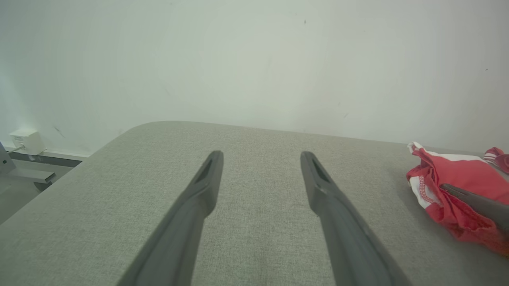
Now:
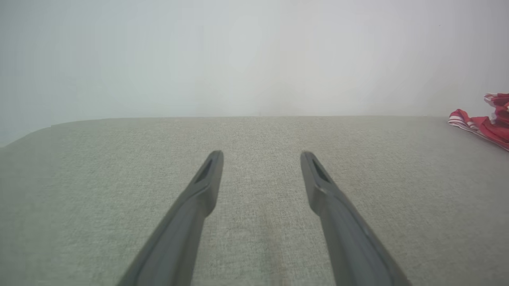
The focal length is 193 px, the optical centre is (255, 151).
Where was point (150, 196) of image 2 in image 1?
[240, 178]
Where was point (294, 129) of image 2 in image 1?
[338, 147]
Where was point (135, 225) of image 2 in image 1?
[233, 193]
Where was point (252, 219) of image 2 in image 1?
[308, 202]
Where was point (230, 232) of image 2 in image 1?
[293, 207]
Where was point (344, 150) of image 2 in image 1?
[380, 168]
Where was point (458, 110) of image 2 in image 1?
[494, 148]
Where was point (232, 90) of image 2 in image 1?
[286, 108]
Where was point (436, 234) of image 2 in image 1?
[444, 237]
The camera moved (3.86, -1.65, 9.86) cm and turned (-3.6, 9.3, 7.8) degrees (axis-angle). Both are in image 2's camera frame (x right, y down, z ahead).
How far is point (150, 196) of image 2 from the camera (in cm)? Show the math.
Match in image 1: (240, 178)
Lens distortion: small
With the camera's turn undone = (240, 178) rotated by (3.6, -9.3, -7.8) degrees = (211, 170)
Parallax in x = 211 − 150 = 61 px
Pixels from centre = 211 − 255 = -44 px
Depth = (focal length × move right − pixels from centre × move ahead) / parallax = (193 × 3.86 − (-44) × 9.86) / 61 = (744.98 − (-433.84)) / 61 = 1178.82 / 61 = 19.3 cm
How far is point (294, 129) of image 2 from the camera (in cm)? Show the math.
Match in image 1: (338, 147)
Lens distortion: small
With the camera's turn undone = (338, 147) rotated by (3.6, -9.3, -7.8) degrees = (301, 127)
Parallax in x = 301 − 294 = 7 px, too small to triangulate
Depth ≈ 32.8 cm
